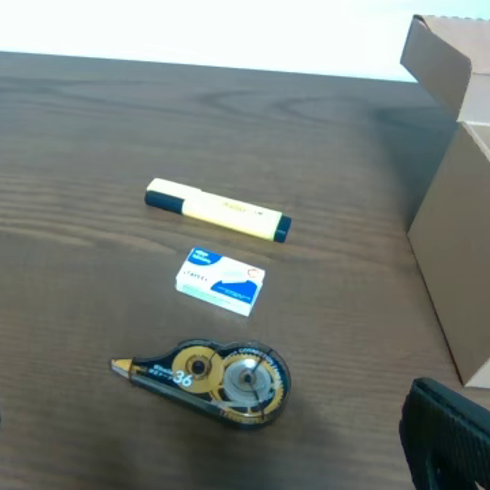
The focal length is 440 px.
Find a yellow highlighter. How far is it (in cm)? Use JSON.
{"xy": [170, 196], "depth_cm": 35.0}
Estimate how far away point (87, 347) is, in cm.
26.4
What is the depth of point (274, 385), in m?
0.241
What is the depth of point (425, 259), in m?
0.318
